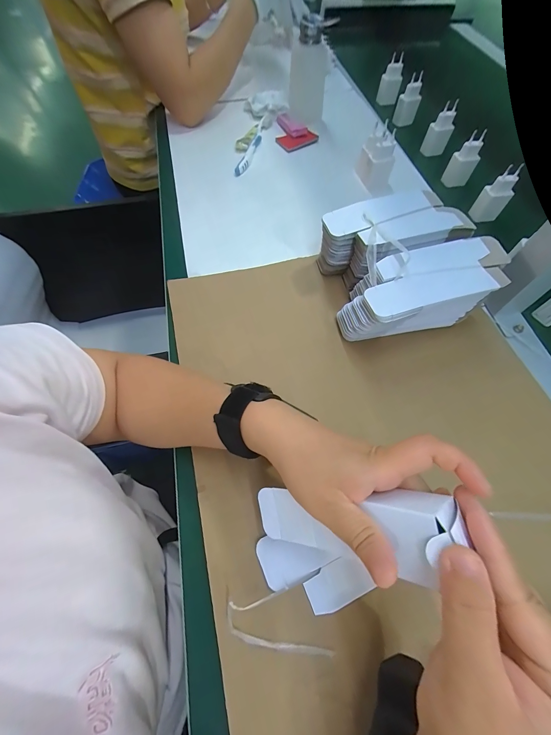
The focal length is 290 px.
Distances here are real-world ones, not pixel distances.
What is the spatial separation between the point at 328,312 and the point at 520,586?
0.993ft

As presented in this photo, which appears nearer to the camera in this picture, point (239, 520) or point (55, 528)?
point (55, 528)

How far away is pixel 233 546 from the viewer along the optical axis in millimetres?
264

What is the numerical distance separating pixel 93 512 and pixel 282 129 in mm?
713

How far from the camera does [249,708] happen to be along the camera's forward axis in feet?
0.705

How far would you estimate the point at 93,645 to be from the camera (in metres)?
0.160

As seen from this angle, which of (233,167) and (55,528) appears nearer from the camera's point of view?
(55,528)

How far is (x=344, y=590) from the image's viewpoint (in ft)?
0.811

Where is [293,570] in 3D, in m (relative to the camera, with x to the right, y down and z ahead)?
(0.015, 0.173, 0.251)

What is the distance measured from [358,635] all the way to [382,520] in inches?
5.61

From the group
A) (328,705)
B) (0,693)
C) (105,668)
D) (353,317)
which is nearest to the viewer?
(0,693)

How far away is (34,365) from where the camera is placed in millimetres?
193

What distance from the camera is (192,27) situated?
0.735 metres

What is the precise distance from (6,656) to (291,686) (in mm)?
196

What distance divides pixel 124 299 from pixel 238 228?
0.418 meters

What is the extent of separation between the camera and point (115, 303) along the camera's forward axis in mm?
821

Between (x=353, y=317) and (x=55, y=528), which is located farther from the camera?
(x=353, y=317)

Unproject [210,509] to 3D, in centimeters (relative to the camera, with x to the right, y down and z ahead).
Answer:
(-6.1, 13.3, 27.6)

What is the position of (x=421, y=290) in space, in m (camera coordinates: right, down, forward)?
(0.149, -0.079, 0.300)

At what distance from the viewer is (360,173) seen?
50.2 centimetres

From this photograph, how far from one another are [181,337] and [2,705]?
295 mm

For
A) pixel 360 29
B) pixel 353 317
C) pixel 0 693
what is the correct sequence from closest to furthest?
pixel 0 693 → pixel 353 317 → pixel 360 29

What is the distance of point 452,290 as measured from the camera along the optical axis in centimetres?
29.9
